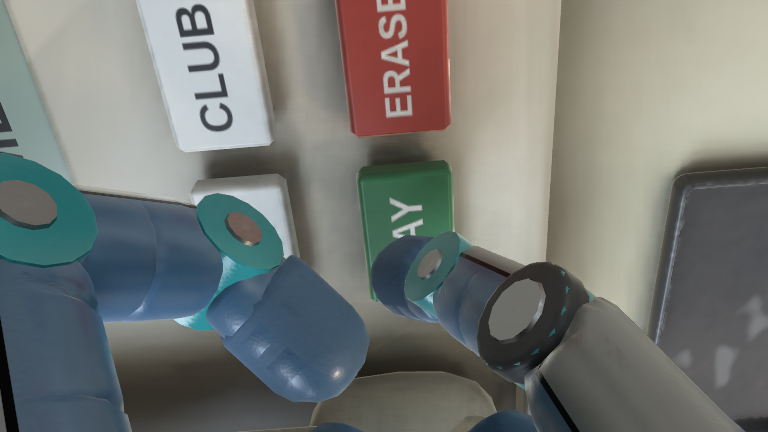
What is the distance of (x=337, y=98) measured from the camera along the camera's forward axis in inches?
5.18

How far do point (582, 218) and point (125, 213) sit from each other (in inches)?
5.99

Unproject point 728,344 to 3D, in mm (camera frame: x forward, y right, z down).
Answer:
(219, 117, 44)

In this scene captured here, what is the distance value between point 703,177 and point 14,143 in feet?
0.574

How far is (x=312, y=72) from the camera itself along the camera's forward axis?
0.129 metres

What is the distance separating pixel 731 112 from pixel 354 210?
0.111 meters

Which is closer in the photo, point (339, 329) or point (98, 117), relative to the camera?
point (339, 329)

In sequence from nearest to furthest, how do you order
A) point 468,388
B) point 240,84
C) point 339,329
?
point 339,329 → point 240,84 → point 468,388

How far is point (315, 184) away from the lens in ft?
0.465

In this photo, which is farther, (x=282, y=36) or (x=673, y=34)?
(x=673, y=34)

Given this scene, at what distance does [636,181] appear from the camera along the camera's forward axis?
0.189 m

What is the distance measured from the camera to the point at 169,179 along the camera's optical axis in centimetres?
14.1

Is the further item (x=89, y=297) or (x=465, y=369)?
(x=465, y=369)

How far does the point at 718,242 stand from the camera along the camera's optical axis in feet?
0.646

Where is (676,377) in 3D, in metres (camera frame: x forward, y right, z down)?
(0.060, 0.028, 0.015)

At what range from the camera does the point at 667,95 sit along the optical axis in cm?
17.5

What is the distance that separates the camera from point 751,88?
17.4 centimetres

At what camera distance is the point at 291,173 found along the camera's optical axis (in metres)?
0.140

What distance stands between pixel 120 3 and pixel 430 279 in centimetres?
7.8

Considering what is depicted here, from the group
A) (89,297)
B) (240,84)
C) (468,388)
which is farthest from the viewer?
(468,388)

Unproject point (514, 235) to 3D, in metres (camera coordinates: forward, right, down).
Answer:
(0.150, 0.030, 0.005)
